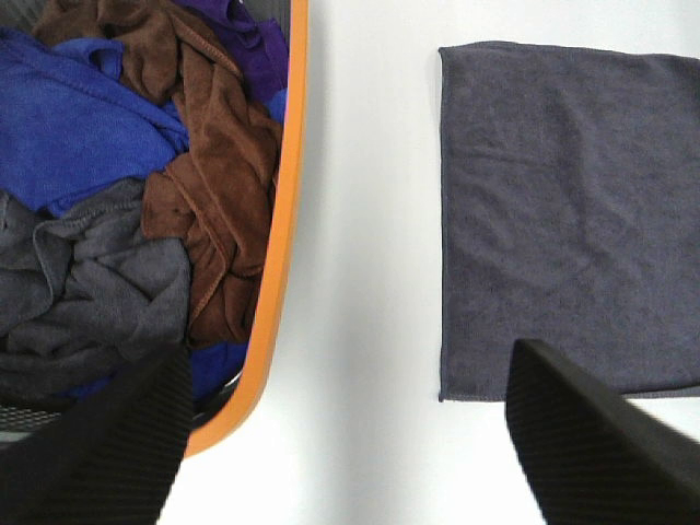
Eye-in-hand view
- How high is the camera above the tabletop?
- 44.7 cm
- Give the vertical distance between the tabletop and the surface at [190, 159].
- 7.0 cm
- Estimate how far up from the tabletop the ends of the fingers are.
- 32.3 cm
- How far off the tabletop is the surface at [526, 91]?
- 0.0 cm
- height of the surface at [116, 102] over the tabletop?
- 6.2 cm
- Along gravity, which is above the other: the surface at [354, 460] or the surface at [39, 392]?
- the surface at [39, 392]
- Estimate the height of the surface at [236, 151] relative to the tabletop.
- 8.1 cm
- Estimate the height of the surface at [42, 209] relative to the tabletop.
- 6.3 cm
